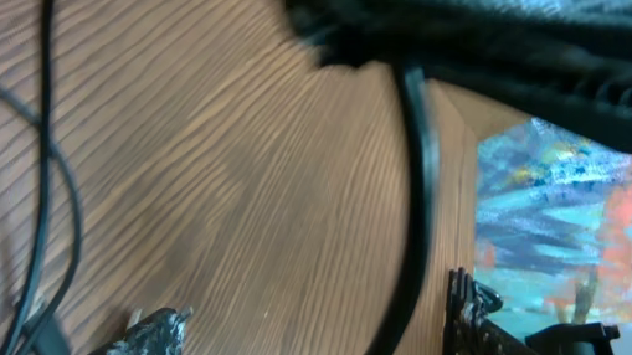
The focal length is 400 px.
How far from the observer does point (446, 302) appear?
1.629 feet

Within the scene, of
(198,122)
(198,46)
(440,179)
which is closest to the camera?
(198,122)

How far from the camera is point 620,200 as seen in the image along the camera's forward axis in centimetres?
86.5

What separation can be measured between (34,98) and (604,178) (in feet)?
3.249

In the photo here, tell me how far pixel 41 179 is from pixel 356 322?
274 millimetres

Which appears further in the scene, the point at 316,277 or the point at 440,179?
the point at 440,179

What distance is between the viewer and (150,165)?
292 mm

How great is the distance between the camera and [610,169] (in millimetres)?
828

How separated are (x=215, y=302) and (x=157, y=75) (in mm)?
185

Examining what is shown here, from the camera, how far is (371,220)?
0.456 metres

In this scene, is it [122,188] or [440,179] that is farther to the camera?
[440,179]

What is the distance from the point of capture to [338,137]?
18.70 inches

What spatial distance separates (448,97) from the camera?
32.05 inches

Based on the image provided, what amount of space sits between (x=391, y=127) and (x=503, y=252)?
0.675 metres

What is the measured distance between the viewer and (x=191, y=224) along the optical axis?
0.296m

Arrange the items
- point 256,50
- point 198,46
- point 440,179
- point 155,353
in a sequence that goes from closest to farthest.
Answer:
point 155,353
point 198,46
point 256,50
point 440,179

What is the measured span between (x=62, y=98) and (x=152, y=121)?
0.194ft

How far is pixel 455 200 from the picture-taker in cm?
64.0

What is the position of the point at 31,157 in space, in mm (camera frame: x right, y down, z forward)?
(-168, -12, 241)

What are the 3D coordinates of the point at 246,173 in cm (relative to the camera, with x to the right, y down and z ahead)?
(-6.0, -0.4, 35.3)

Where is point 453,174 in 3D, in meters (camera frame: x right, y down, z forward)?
(0.234, -0.005, 0.678)

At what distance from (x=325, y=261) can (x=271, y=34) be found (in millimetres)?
265

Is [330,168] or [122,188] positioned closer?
[122,188]
